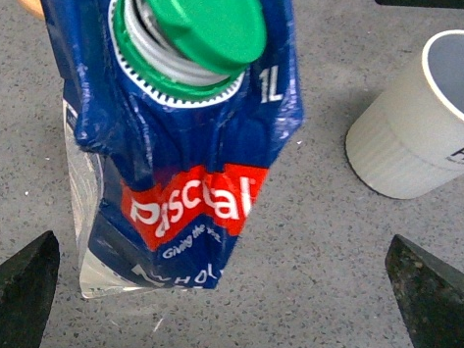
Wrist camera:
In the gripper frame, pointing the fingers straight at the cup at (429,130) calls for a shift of 134 millimeters right and 24 millimeters down.
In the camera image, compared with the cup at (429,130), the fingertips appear lower.
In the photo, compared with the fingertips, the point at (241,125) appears higher.
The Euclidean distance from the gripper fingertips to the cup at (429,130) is 190 millimeters.
